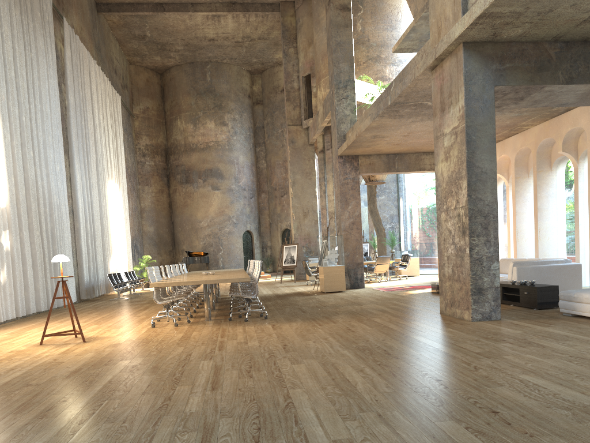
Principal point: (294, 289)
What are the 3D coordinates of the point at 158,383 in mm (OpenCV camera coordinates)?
(-1224, 842, 4549)

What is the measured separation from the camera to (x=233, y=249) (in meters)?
27.8

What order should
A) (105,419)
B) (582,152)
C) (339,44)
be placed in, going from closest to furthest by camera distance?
(105,419), (582,152), (339,44)

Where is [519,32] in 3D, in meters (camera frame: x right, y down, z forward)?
(2.97, -3.41, 6.71)

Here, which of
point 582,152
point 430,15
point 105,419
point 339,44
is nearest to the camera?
point 105,419

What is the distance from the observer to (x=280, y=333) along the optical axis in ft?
23.3

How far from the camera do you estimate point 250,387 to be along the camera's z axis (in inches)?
167

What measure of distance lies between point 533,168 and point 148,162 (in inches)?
816

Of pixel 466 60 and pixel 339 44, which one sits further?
pixel 339 44

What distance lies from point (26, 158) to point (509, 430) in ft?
40.0

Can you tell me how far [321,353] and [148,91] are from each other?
1022 inches

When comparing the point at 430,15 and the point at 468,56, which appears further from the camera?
the point at 430,15

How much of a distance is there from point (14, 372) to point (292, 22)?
19881 millimetres

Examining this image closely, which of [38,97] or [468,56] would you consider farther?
[38,97]

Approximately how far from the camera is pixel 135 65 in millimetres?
26826

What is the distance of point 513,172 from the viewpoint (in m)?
13.3

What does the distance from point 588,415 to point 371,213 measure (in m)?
19.7

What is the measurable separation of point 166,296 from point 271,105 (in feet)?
70.7

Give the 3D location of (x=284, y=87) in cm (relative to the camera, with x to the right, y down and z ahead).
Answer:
(-42, -847, 2118)

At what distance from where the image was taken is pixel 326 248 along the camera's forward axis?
2028 inches

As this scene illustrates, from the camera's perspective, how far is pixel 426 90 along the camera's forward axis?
29.3 feet

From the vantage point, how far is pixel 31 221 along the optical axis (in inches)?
466

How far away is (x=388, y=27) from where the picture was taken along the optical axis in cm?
1718
